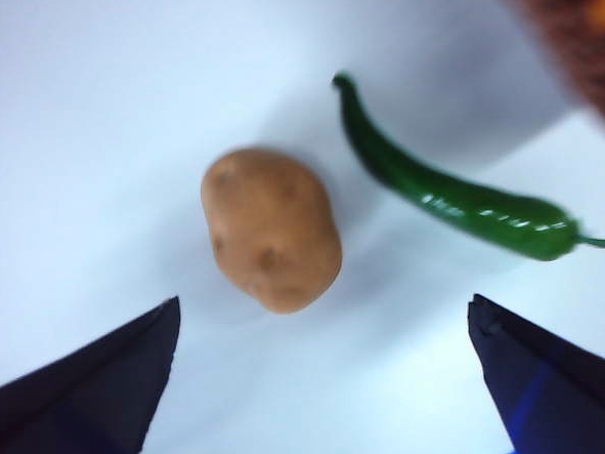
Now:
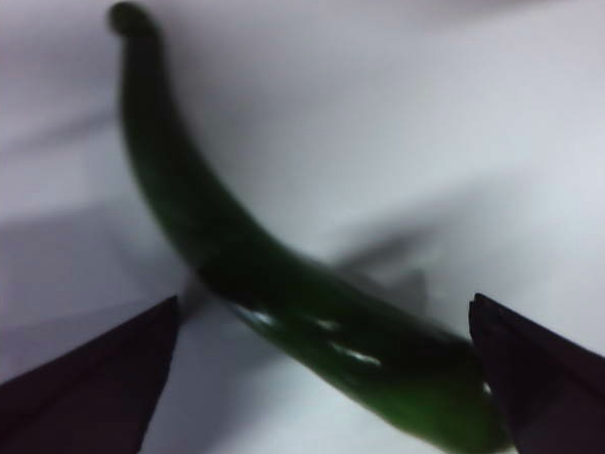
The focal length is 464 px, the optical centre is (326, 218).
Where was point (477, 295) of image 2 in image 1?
on the gripper
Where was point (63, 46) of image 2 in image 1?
[329, 105]
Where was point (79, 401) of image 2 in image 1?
on the gripper
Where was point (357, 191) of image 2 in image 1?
[490, 144]
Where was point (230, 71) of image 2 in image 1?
[408, 98]
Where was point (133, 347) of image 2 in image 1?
on the gripper
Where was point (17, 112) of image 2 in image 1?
[315, 139]
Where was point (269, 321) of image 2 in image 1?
[452, 206]
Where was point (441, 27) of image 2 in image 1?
[524, 45]
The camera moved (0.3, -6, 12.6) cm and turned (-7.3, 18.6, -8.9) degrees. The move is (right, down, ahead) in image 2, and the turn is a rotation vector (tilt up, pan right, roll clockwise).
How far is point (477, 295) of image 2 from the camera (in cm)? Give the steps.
Match in image 1: it moves with the camera, so can't triangulate
Depth by eye: about 13.0 cm
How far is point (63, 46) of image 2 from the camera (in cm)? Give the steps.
Match in image 1: (329, 105)
Lens distortion: small
Corrected for the turn = (329, 105) rotated by (7.3, -18.6, 8.9) degrees = (195, 22)
Shift in x = 195 - 63 = 132 px
Pixels from centre = 195 - 326 = -131 px
Depth = (focal length * move right - pixels from centre * move ahead) / shift = (464 * 0.3 - (-131) * 12.6) / 132 = (139.2 - (-1650.6)) / 132 = 1789.8 / 132 = 13.6 cm
